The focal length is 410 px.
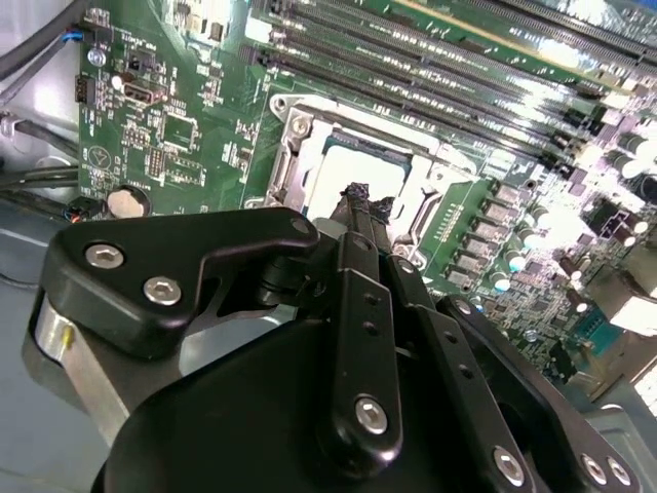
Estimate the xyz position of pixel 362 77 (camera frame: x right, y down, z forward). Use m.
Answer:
(0.016, -0.073, 0.178)

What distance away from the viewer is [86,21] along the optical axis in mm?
181

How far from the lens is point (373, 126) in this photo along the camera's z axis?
189 mm

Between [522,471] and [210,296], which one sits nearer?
[522,471]

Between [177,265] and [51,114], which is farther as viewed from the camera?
[51,114]

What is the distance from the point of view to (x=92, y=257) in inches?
2.79

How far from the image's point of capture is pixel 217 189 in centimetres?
21.5

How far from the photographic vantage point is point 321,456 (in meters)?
0.06

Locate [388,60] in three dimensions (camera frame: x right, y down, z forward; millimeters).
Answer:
(26, -79, 173)

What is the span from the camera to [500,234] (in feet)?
0.69

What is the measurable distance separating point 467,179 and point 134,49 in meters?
0.17

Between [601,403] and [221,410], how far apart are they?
233 millimetres

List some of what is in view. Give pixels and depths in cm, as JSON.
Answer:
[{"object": "cpu", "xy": [349, 165], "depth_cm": 19.3}]

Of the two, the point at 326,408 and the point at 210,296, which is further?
the point at 210,296

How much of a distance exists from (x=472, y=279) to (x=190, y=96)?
17.4 cm

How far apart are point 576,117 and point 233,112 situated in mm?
153

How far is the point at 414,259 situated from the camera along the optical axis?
0.22 m

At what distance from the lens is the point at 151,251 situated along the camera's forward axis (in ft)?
0.26
